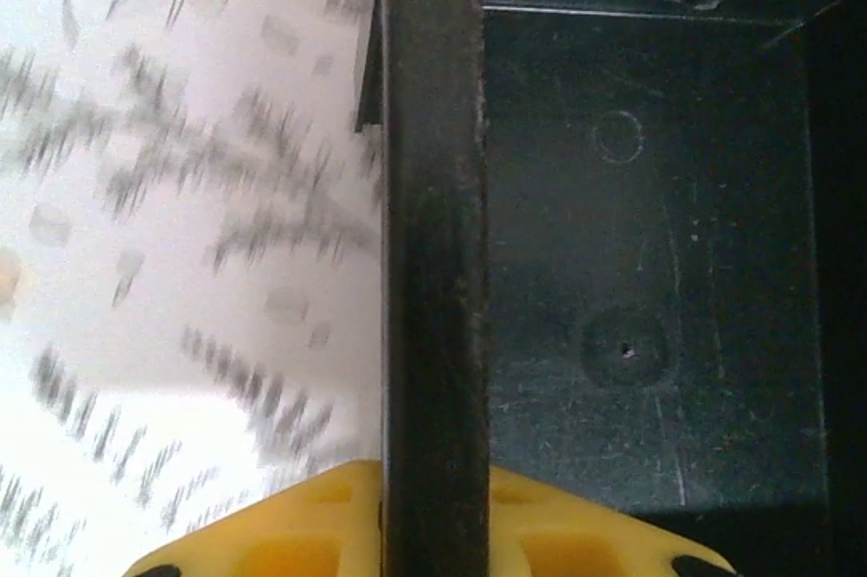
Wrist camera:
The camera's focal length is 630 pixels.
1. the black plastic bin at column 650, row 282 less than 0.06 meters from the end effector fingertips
No.
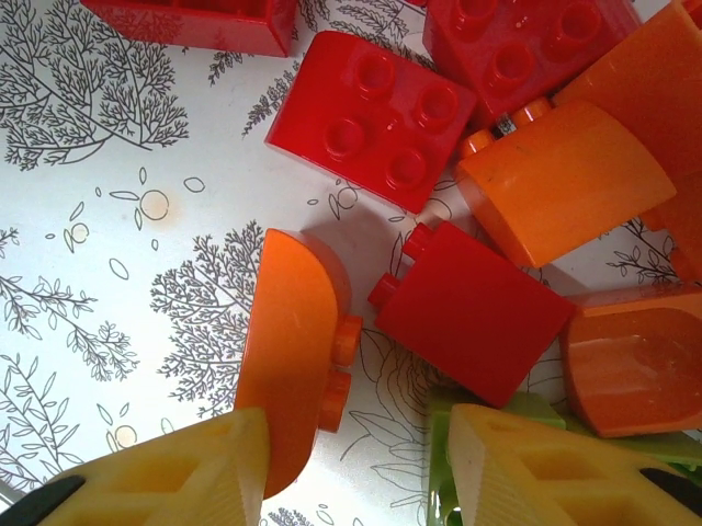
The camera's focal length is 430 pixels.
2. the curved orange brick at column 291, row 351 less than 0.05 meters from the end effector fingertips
Yes.
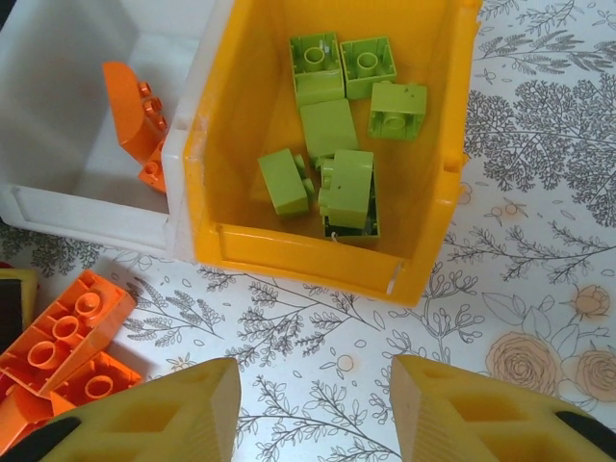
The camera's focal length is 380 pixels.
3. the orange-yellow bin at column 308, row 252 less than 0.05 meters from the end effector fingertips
No.
